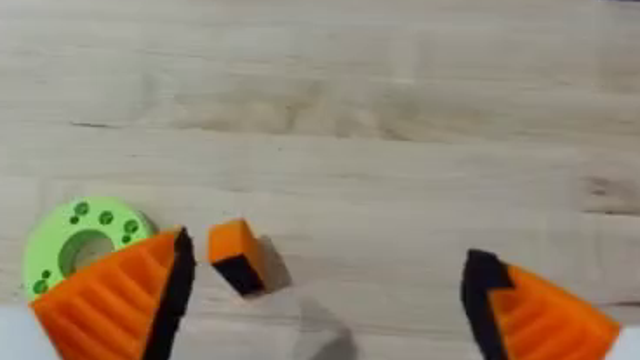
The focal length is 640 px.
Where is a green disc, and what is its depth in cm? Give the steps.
Pixel: (94, 225)
Opposite edges: (23, 265), (132, 207)
Apparent size = sqrt((132 - 23)^2 + (265 - 207)^2) = 123 px
Real size ≈ 8.0 cm
Distance = focal length * real size / apparent size = 640 * 8.0 / 123 = 41.6 cm
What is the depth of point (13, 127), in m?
0.478
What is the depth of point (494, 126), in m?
0.443
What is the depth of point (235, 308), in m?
0.416
